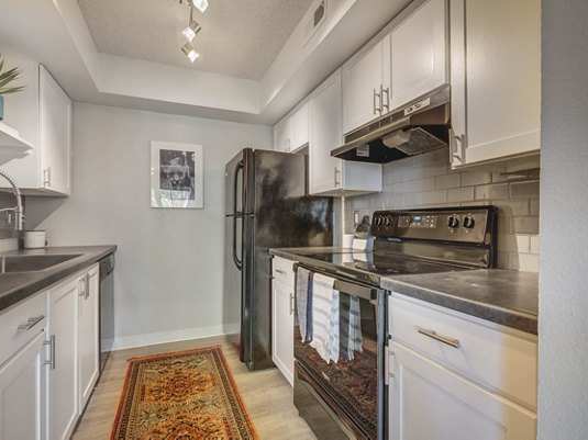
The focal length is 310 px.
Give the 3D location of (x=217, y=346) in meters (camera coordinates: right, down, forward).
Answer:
(-0.71, 1.16, 2.86)

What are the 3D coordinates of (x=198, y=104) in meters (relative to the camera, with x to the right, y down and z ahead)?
(-0.88, -1.06, 2.84)

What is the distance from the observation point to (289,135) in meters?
2.98

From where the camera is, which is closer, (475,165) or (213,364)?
(475,165)

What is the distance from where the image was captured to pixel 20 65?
6.36 ft

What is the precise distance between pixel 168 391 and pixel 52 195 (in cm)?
190

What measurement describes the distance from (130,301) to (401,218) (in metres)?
2.52

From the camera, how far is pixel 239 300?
8.69ft

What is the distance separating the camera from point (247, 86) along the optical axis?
3043mm

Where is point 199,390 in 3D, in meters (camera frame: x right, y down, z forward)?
(-0.64, 1.15, 2.09)

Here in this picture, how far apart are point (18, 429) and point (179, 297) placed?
6.98ft

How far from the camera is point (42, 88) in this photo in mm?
2036

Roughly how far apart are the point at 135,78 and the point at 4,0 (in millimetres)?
1174

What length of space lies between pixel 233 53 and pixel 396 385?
2595 millimetres

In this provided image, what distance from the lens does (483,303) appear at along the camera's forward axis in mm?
808

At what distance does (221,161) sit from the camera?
3.24 metres

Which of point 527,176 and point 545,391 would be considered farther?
point 527,176

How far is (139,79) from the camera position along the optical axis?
104 inches

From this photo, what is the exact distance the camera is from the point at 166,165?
3025mm

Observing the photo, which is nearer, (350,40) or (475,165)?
(475,165)

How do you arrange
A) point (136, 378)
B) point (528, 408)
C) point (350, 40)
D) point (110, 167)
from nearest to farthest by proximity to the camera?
1. point (528, 408)
2. point (350, 40)
3. point (136, 378)
4. point (110, 167)

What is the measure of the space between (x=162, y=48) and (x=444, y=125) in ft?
7.45

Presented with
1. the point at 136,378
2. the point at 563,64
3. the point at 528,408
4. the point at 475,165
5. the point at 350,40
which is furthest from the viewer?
the point at 136,378
